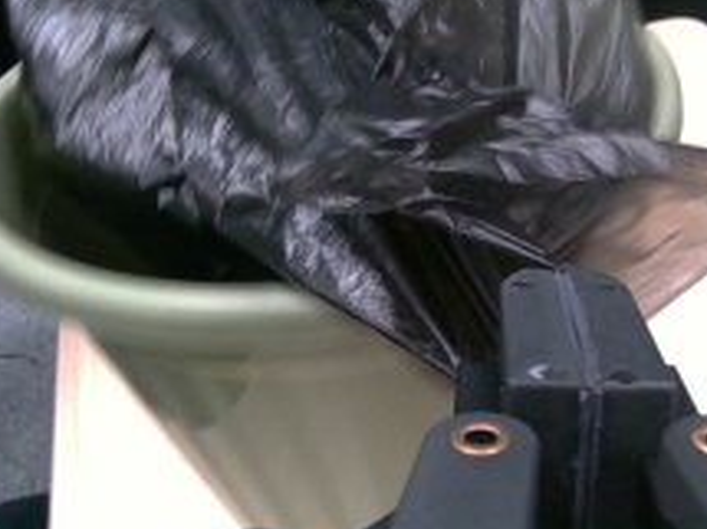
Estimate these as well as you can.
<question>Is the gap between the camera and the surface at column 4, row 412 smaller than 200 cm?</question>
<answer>Yes.</answer>
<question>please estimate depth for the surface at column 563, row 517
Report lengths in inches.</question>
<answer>Close to 3.1 in.</answer>
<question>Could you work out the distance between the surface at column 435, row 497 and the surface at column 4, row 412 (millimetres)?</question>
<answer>It comes to 1484 mm.</answer>
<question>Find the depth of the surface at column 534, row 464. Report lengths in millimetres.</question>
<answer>Roughly 65 mm from the viewpoint.</answer>
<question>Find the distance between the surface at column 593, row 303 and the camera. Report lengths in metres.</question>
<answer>Maybe 0.098 m.</answer>
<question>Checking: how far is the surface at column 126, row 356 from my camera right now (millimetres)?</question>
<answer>Roughly 181 mm from the viewpoint.</answer>
